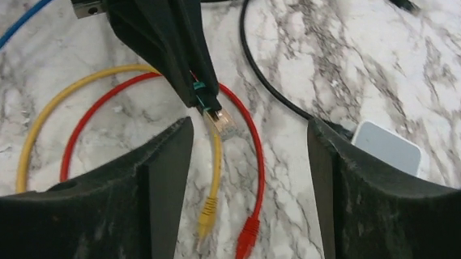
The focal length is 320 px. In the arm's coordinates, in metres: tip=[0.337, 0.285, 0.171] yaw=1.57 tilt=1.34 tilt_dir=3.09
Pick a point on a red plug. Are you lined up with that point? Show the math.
Red plug: at (247, 239)
Spot straight below the gripper: (224, 182)
Error right in the image ≈ 0.020 m
Error up in the image ≈ -0.047 m
Image right, in the arm's axes = (cos(yaw), sin(yaw)) = (cos(1.57), sin(1.57)) = (0.001, 1.000)
Image up, in the arm's axes = (-sin(yaw), cos(yaw)) = (-1.000, 0.001)
Move = error right * image right + error up * image up = 0.020 * (0.001, 1.000) + (-0.047) * (-1.000, 0.001) = (0.047, 0.020) m
Target = tip + move = (0.337, 0.285) + (0.047, 0.020) = (0.384, 0.305) m
Distance to move = sqrt(0.047^2 + 0.020^2) = 0.051 m
Lined up (within 0.02 m)? 0.051 >= 0.02, so no
